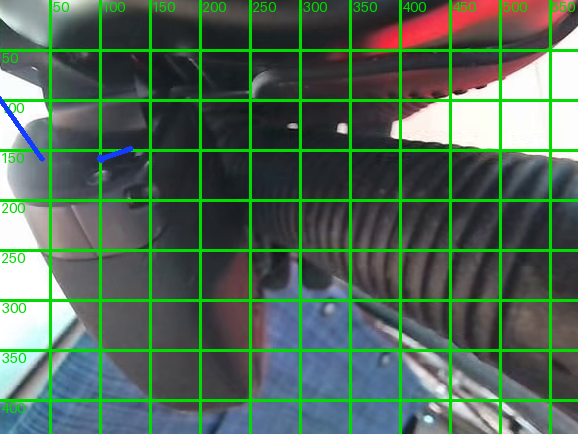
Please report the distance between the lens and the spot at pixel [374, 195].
58 millimeters

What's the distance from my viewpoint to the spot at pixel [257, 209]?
76 millimeters

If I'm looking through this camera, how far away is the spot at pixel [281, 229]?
72 millimeters

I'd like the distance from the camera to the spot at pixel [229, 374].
79 millimeters

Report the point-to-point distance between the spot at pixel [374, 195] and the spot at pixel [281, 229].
23 millimeters

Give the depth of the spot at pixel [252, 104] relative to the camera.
75 millimeters

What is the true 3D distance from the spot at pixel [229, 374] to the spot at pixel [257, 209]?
42 millimeters

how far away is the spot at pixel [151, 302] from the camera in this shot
64 millimeters

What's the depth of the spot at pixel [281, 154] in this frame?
72 millimeters

